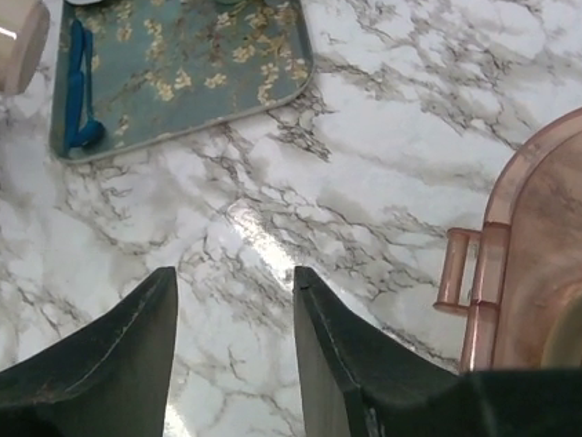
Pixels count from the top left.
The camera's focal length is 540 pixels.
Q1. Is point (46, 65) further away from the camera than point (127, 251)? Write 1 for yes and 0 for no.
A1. 1

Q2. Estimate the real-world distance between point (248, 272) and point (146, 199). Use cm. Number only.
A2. 14.3

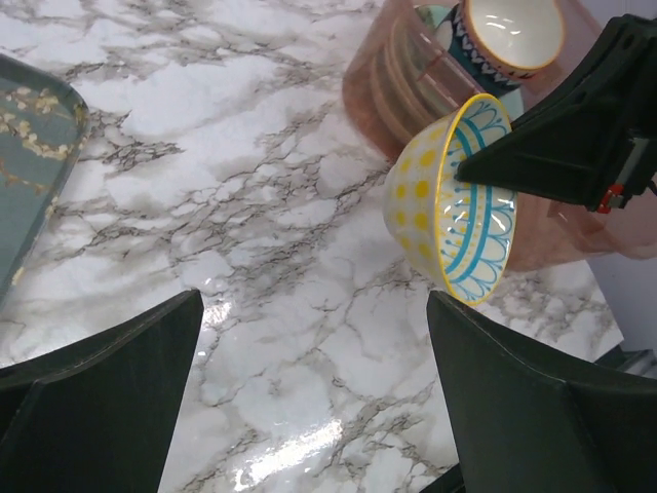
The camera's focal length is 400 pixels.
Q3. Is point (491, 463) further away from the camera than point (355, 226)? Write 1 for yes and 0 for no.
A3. 0

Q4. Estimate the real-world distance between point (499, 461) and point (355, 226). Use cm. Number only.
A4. 36.2

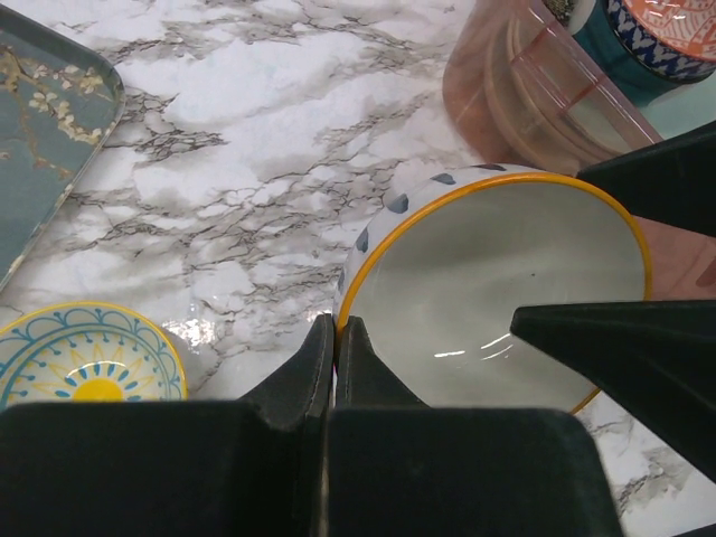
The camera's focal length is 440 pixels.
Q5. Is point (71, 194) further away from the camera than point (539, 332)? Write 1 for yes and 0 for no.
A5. 1

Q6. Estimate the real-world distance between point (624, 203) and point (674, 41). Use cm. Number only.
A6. 21.4

